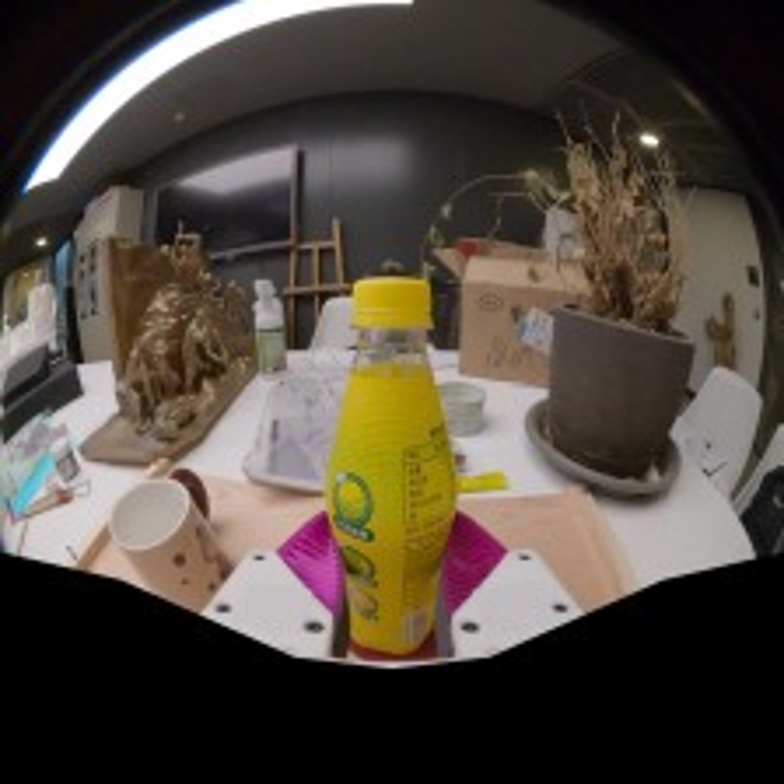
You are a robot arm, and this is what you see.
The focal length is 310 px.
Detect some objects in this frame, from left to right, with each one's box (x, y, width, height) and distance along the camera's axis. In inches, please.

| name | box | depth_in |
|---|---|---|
| wooden tray | [74, 462, 563, 150] | 10.0 |
| bronze sculpture | [80, 228, 179, 238] | 19.0 |
| white mug | [108, 480, 116, 132] | 7.4 |
| black television | [154, 147, 144, 112] | 74.2 |
| white plastic bottle | [252, 280, 35, 94] | 24.7 |
| wooden easel | [284, 217, 66, 133] | 84.8 |
| white chair | [312, 298, 45, 52] | 66.6 |
| cardboard box | [458, 256, 130, 129] | 23.4 |
| gray plant saucer | [525, 399, 154, 98] | 16.2 |
| gray plant pot | [546, 304, 147, 172] | 10.7 |

